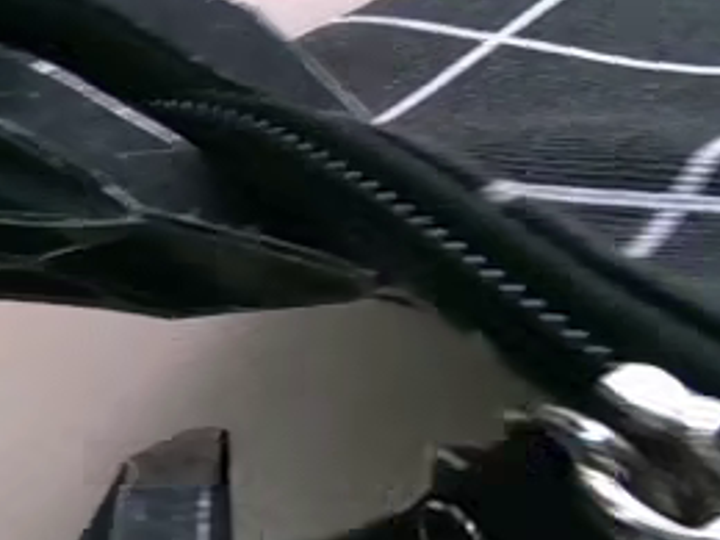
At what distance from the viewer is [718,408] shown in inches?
2.66

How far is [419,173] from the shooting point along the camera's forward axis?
79mm

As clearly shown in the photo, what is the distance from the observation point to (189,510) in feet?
0.248

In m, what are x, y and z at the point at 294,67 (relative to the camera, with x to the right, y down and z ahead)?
(-0.005, -0.016, 0.087)

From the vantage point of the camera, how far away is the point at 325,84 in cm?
8.7

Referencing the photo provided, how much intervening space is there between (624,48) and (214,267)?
0.066 m

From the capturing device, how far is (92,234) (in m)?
0.082

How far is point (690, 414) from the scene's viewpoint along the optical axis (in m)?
0.067

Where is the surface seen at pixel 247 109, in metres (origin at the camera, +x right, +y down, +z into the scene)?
(-0.009, -0.012, 0.085)

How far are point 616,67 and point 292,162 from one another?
5.7cm

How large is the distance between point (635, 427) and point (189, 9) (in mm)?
47

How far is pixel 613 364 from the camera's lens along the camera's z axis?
0.071 metres

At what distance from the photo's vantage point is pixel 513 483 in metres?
0.076

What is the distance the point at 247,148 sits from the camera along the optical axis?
3.30 inches

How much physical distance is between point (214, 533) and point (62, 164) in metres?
0.029

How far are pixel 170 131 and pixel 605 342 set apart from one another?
0.120 feet

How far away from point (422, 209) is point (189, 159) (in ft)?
0.064

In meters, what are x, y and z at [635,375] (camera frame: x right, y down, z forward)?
(0.017, 0.007, 0.069)
